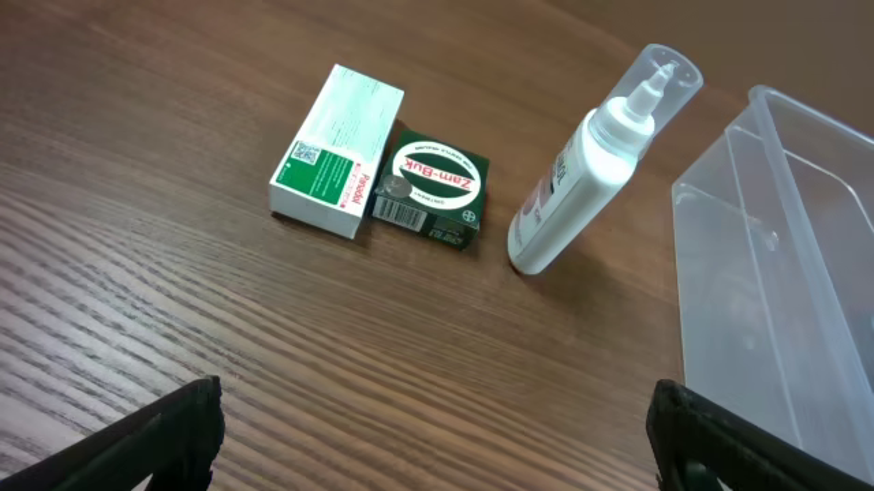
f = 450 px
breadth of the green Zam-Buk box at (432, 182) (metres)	0.063
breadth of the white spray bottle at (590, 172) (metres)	0.035
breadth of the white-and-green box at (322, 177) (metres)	0.049
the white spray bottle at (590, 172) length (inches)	5.5
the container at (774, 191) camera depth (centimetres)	25.5
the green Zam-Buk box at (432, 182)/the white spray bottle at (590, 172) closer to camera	white spray bottle
